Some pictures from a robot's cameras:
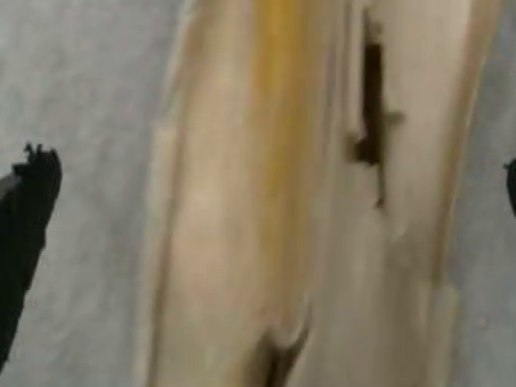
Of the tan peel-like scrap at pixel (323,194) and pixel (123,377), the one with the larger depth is pixel (123,377).
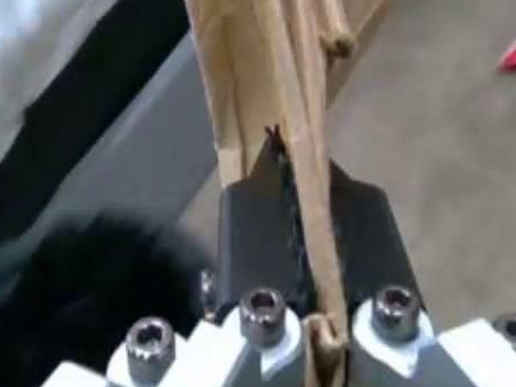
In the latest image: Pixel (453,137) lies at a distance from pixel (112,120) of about 57.8 centimeters.
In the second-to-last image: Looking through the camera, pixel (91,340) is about 17.9 centimeters away.
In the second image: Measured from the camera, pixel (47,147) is 89.9 centimeters away.
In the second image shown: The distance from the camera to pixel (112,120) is 98.9 centimeters.
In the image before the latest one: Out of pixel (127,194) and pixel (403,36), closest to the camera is pixel (403,36).
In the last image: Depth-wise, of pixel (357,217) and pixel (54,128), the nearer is pixel (357,217).
